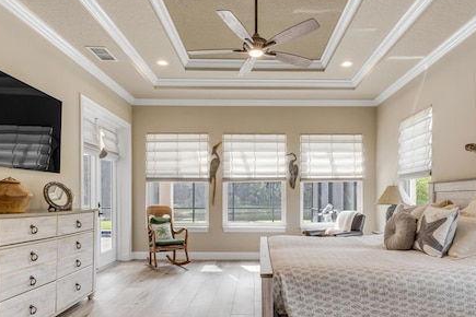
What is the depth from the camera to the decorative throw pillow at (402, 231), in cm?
289.3
